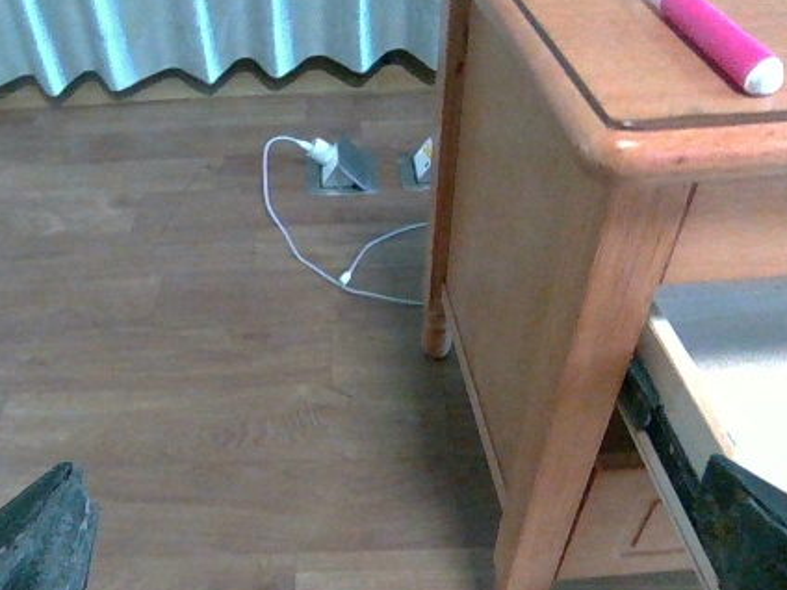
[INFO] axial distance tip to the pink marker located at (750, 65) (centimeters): 24.5
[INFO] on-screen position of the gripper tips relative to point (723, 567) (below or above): above
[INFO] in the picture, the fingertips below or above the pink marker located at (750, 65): below
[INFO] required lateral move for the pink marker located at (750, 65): right
